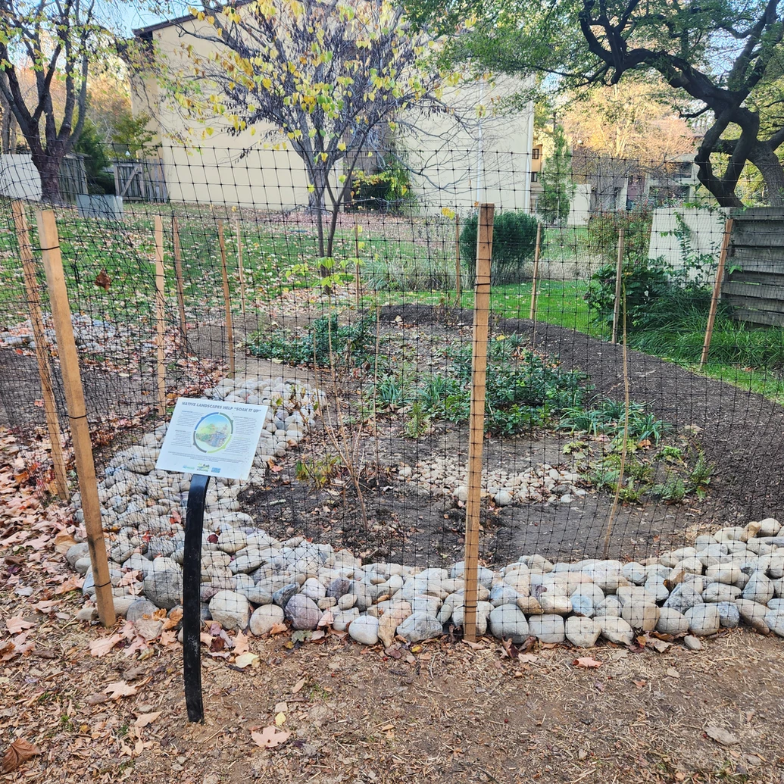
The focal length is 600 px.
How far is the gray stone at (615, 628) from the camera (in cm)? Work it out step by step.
Edge pixels: (594, 623), (632, 629)
Real span ≈ 18.9 cm
Span in pixels = √((632 - 594)² + (629 - 623)²) = 38 px
Depth = focal length · real span / span in pixels = 600 · 18.9 / 38 = 298.4 cm
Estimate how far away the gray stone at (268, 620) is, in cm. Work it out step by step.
Edge pixels: (249, 619), (284, 619)
Real span ≈ 17.4 cm
Span in pixels = 284 - 249 = 35 px
Depth = focal length · real span / span in pixels = 600 · 17.4 / 35 = 298.3 cm
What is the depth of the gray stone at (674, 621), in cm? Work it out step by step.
Edge pixels: (655, 626), (689, 626)
Real span ≈ 16.8 cm
Span in pixels = 689 - 655 = 34 px
Depth = focal length · real span / span in pixels = 600 · 16.8 / 34 = 296.5 cm
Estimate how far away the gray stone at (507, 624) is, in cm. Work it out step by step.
Edge pixels: (489, 624), (528, 625)
Real span ≈ 19.2 cm
Span in pixels = √((528 - 489)² + (625 - 624)²) = 39 px
Depth = focal length · real span / span in pixels = 600 · 19.2 / 39 = 295.4 cm
